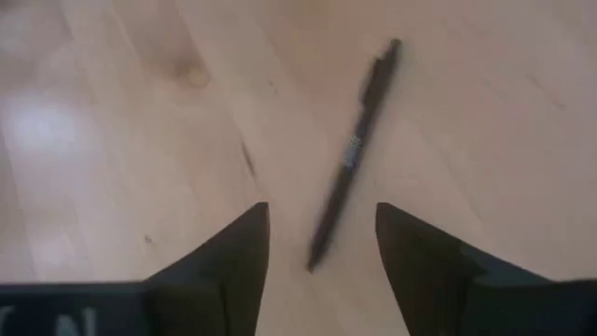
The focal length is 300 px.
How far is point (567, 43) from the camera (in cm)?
16.2
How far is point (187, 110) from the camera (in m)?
0.21
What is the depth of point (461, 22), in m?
0.18
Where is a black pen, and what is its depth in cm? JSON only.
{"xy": [384, 65], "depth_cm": 18.5}
